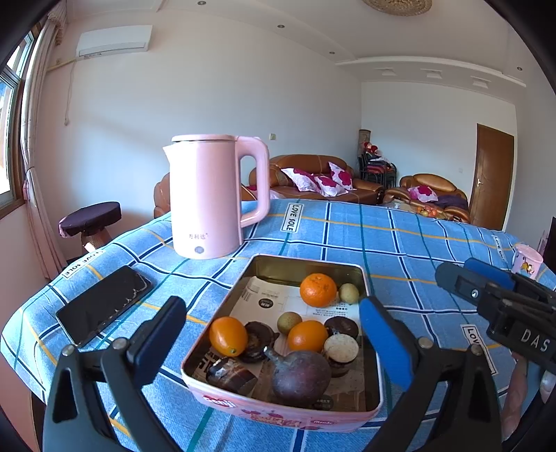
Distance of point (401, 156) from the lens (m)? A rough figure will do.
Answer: ~3.5 m.
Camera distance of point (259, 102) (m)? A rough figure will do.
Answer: ~2.4 m.
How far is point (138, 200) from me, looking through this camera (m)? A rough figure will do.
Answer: ~1.9 m.
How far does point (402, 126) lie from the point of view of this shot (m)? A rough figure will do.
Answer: ~3.3 m.
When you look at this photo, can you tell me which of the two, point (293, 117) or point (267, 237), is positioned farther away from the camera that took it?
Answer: Point (293, 117).
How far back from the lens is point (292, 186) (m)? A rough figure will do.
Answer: ~2.4 m.
